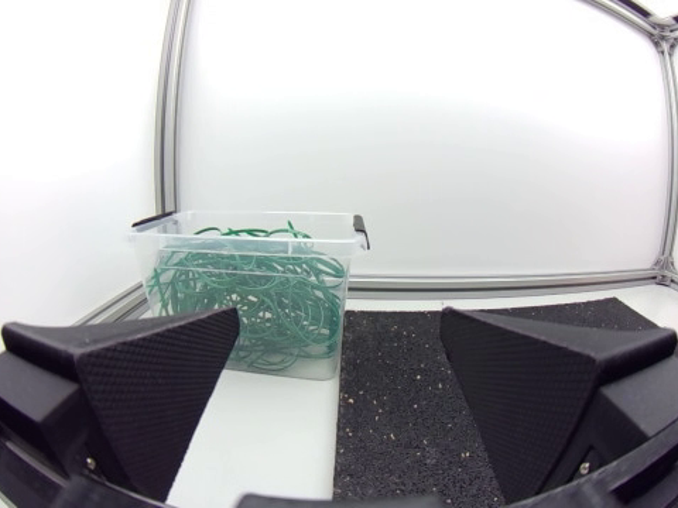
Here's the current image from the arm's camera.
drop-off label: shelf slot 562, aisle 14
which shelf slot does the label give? The label gives shelf slot 562.
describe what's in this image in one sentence A black two-finger gripper is in a white-walled enclosure with a clear plastic bin full of tangled green strands and a speckled black mat beside it.
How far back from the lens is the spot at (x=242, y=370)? 36.7 cm
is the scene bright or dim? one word Bright
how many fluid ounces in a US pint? There are 16 US fluid ounces in a US pint.
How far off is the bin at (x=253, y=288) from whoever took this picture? 32.3 cm
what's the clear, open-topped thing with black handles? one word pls Bin
